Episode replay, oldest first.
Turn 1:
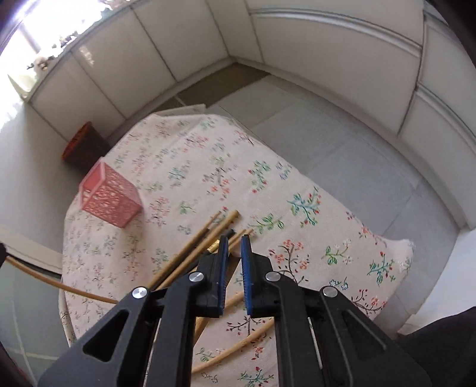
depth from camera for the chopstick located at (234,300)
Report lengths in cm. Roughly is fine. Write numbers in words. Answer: twenty centimetres
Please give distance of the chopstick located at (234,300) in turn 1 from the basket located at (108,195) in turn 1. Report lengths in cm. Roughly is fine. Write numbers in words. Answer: twenty-five centimetres
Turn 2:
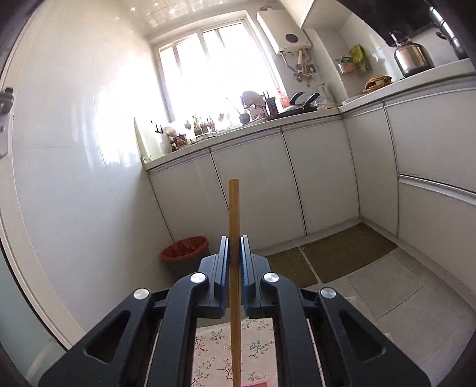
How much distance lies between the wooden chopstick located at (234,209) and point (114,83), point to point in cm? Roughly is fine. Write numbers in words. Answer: one hundred sixteen centimetres
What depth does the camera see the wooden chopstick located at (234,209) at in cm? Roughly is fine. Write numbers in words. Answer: thirteen centimetres
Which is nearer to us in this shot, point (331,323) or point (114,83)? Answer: point (331,323)
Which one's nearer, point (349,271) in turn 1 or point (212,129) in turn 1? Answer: point (349,271) in turn 1
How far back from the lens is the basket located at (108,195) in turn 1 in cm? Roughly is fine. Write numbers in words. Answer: twenty-five centimetres
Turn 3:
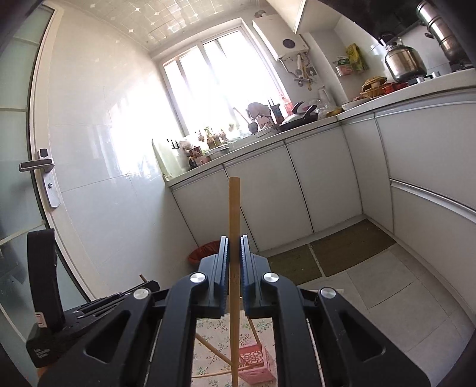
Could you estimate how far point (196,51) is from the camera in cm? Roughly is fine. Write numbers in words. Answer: one hundred fifty-six centimetres
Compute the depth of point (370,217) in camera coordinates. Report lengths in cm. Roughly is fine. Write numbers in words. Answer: one hundred five centimetres
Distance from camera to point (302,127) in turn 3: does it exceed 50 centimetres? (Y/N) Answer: Y
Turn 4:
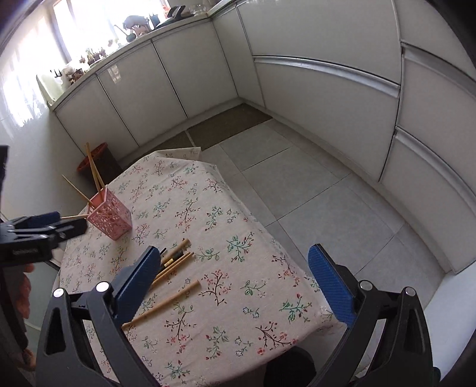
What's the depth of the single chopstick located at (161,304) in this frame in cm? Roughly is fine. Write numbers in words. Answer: twenty-five centimetres
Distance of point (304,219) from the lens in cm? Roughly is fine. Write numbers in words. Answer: fifty-seven centimetres
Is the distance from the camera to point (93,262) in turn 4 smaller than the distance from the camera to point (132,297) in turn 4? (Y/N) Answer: N
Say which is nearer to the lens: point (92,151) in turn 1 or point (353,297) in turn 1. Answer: point (353,297) in turn 1
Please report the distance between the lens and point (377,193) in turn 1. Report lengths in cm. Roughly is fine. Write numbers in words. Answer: forty-four centimetres
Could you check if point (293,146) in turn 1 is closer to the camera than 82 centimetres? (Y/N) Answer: Y
